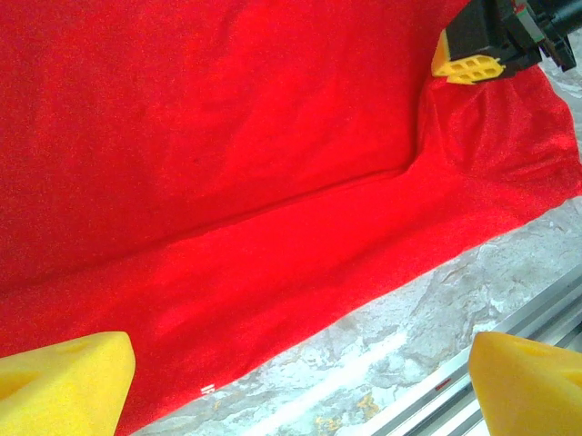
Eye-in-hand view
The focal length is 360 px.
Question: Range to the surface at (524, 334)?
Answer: 14 inches from the camera.

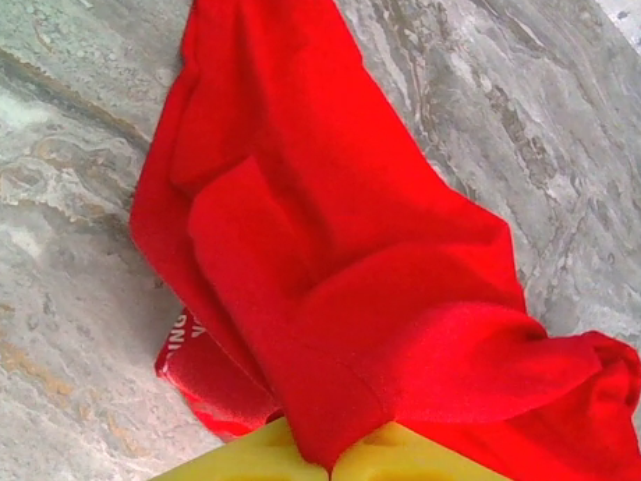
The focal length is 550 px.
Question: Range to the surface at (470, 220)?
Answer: 15 inches from the camera.

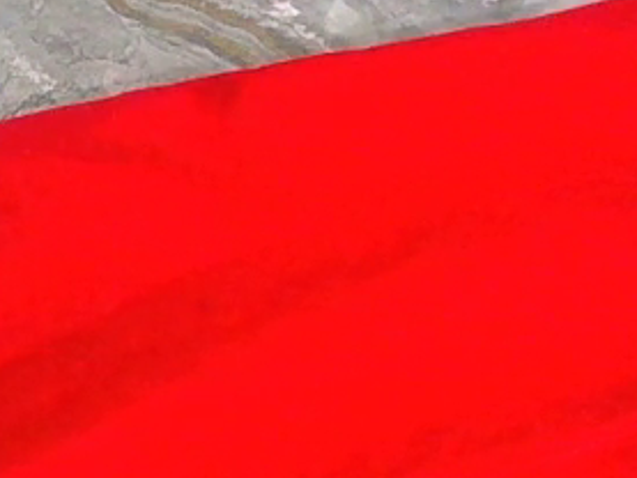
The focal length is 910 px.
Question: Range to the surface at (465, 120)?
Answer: 9 inches from the camera.

